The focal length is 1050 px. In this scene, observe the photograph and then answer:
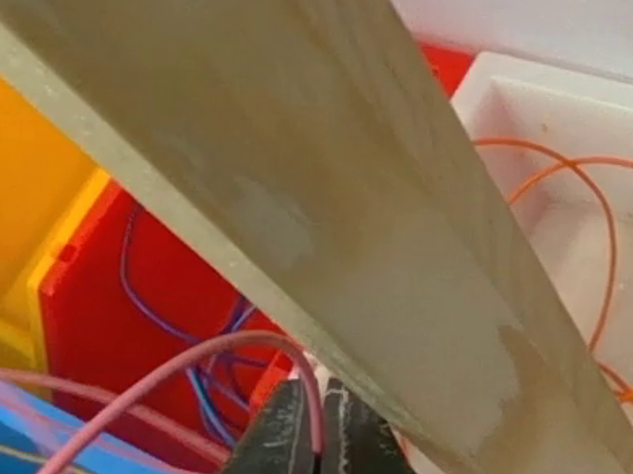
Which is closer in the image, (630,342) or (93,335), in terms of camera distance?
(630,342)

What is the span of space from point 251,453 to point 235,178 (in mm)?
39

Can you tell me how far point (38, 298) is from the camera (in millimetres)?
396

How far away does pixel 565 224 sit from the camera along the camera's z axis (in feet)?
1.279

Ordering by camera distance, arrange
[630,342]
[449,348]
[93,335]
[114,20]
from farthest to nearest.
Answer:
[93,335]
[630,342]
[449,348]
[114,20]

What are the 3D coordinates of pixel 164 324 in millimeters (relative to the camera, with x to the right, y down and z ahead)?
(-63, 36, 430)

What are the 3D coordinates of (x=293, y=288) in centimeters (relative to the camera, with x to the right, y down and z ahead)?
(-0.2, 0.5, 9.0)

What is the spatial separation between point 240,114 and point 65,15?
17mm

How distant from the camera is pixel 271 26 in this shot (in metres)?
0.078

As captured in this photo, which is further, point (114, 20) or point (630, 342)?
point (630, 342)

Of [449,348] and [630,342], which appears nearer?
[449,348]

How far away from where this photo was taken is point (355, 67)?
8.6 centimetres

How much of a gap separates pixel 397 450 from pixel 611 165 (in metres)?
0.256

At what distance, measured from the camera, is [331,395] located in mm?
127

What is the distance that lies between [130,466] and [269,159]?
0.233 meters

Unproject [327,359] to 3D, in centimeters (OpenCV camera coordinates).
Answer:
(0.1, 1.2, 10.5)

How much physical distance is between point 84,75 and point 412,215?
0.137 ft

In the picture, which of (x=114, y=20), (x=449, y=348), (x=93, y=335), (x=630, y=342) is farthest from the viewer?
(x=93, y=335)

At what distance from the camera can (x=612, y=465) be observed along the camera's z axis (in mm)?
165

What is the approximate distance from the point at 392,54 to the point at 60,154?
45.1cm

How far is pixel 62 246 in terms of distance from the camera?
1.307 ft

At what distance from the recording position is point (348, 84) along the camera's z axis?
86 millimetres

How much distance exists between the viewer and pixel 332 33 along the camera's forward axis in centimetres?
8.3
